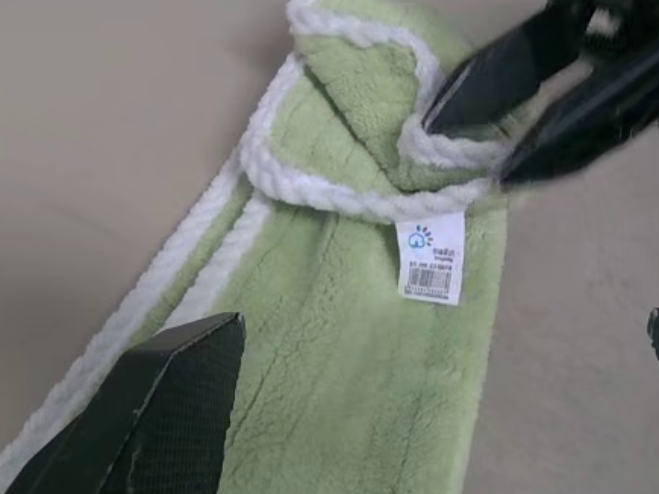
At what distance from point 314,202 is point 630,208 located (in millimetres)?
187

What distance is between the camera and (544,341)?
0.227m

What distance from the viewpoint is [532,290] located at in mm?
242

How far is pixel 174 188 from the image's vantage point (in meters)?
0.227

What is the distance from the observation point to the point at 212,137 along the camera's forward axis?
0.814ft

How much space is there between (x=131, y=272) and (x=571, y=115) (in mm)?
147

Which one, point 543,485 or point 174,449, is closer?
point 174,449

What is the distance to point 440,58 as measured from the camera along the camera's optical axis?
22.9cm

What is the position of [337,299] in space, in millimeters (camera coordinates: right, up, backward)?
(3, -18, -202)

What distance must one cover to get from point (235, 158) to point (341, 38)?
0.201 ft

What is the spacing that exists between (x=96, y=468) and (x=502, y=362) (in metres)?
0.178

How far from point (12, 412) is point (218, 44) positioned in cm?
18.5

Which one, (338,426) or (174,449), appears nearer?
(174,449)

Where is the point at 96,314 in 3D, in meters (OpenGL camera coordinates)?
(-0.070, -0.021, -0.189)

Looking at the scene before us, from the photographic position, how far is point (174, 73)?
266 millimetres

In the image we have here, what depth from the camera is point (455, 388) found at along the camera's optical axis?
192 millimetres

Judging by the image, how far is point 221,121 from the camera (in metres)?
0.254

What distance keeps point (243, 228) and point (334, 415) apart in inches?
2.79

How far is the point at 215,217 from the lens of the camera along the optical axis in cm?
21.9

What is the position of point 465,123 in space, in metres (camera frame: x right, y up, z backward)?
(0.049, 0.045, -0.214)
